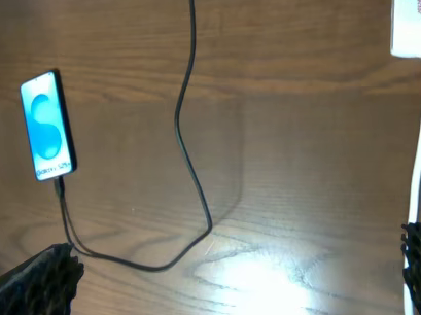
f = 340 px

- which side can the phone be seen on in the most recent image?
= left
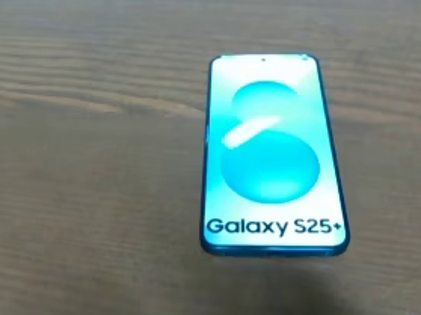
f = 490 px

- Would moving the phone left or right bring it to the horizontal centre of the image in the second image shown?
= left
